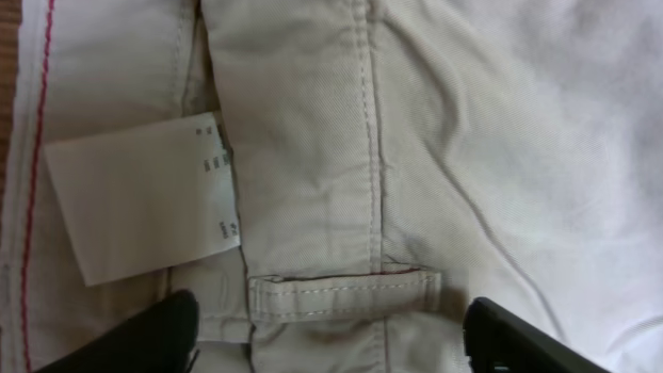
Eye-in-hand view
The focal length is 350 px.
What depth would a depth sensor at the camera report for the surface at (82, 168)? In centimeters, please. Answer: 8.7
What depth would a depth sensor at the camera report for the white label at pixel (142, 197)? In centimeters, please. Answer: 8.9
What depth would a depth sensor at the camera report for the surface at (268, 156)? In centimeters, please. Answer: 9.6
What depth would a depth sensor at the camera report for the surface at (476, 306)? In centimeters, please. Answer: 8.9
What depth would a depth sensor at the camera report for the surface at (426, 234)? In centimeters, please. Answer: 10.3
What depth would a depth sensor at the camera report for the surface at (344, 212)? In centimeters, please. Answer: 9.7
